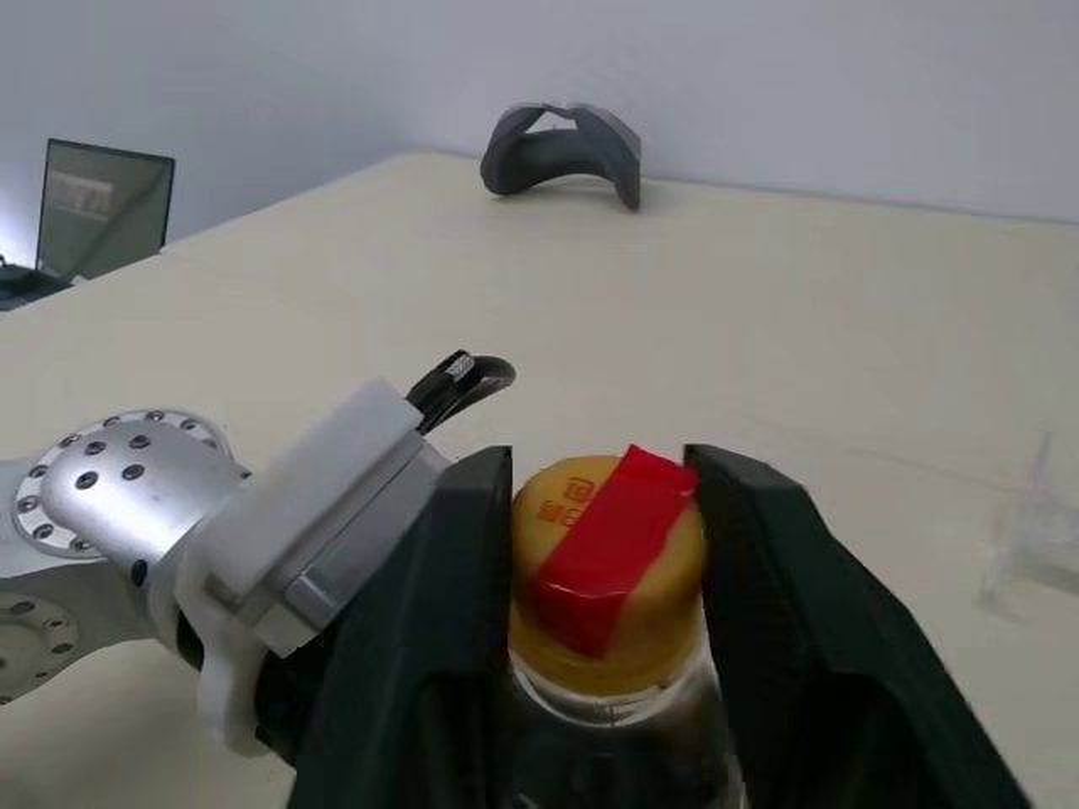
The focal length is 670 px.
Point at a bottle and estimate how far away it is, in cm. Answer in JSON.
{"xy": [616, 707], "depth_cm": 9.0}
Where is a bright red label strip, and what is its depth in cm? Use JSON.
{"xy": [590, 573], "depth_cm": 8.0}
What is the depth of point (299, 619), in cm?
13.1
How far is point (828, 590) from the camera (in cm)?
6.4
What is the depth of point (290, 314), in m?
0.510
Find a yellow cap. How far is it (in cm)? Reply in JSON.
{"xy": [658, 627], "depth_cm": 8.1}
